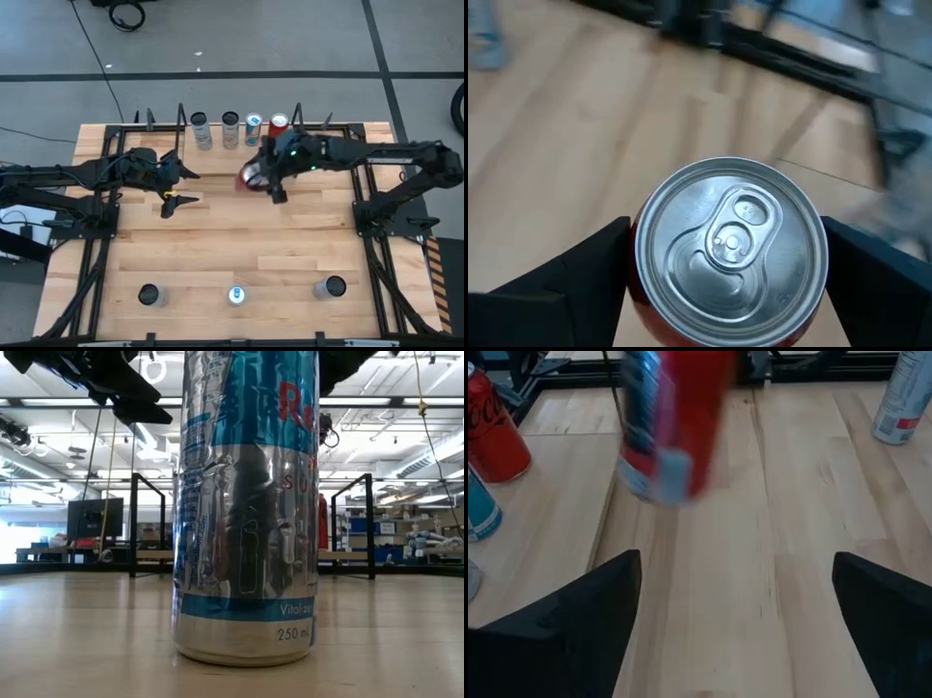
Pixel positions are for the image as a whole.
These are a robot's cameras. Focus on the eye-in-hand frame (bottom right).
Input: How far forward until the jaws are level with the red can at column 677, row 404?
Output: Approximately 9.3 cm
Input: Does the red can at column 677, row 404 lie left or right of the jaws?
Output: Left
